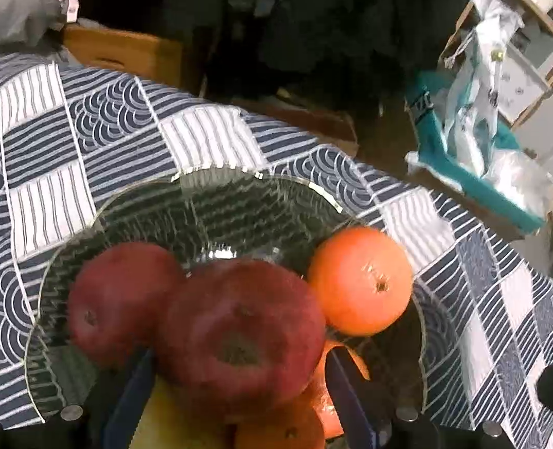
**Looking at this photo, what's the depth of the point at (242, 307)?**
10.5 centimeters

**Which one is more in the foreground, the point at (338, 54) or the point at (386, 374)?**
the point at (386, 374)

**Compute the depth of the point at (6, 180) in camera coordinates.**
19.4 centimeters

